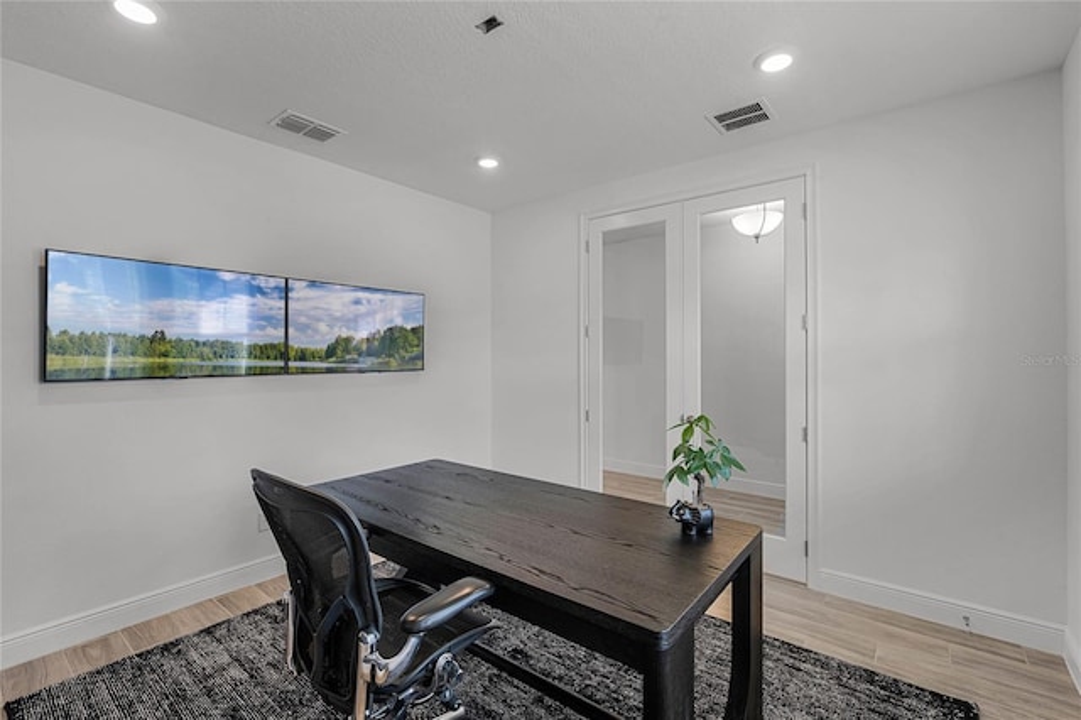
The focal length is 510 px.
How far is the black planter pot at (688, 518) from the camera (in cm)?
171.2
